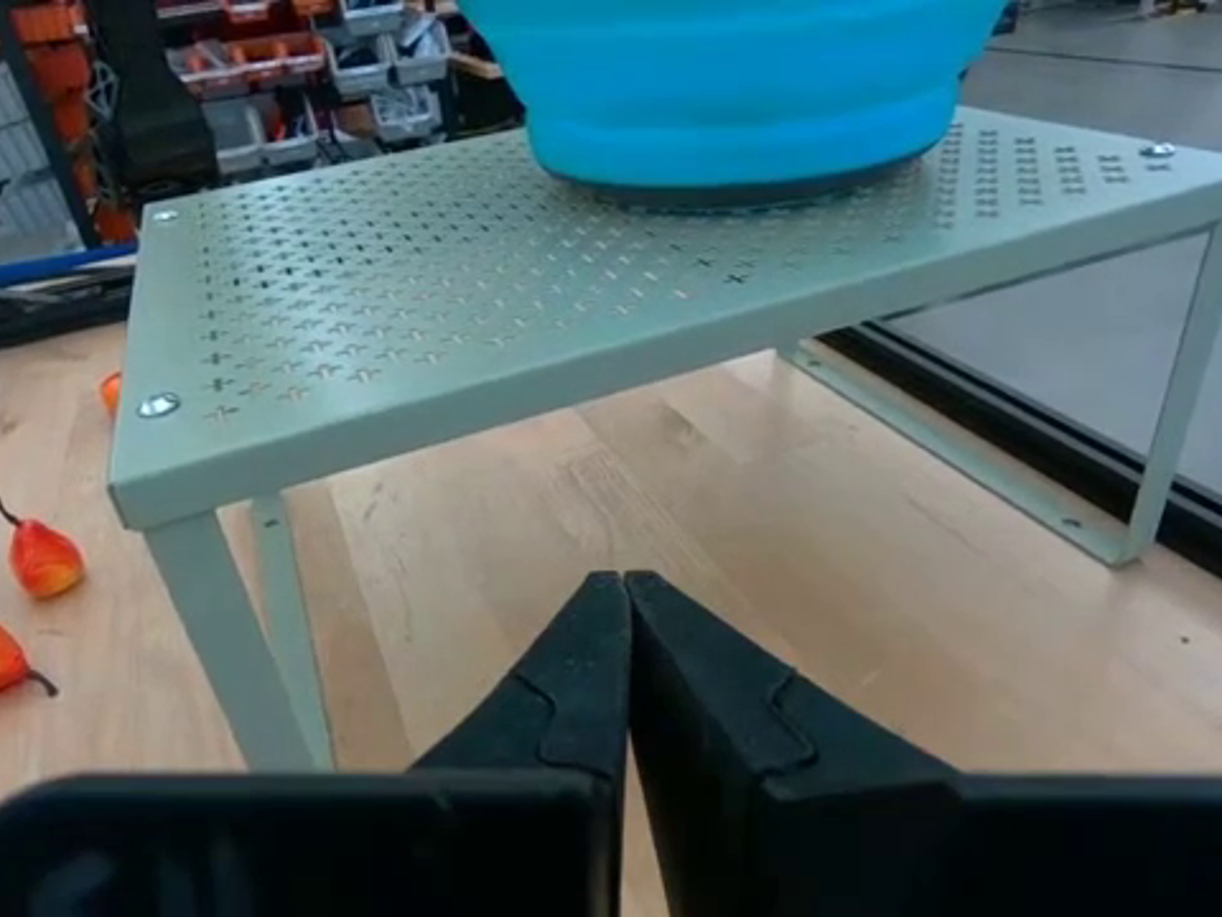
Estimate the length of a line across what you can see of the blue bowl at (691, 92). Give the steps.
True size ≈ 13.0 cm
Edge pixels: (520, 95), (955, 95)
Size in pixels = 955 - 520 = 435 px
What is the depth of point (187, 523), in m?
0.17
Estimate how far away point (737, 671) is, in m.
0.07
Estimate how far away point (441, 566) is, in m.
0.36
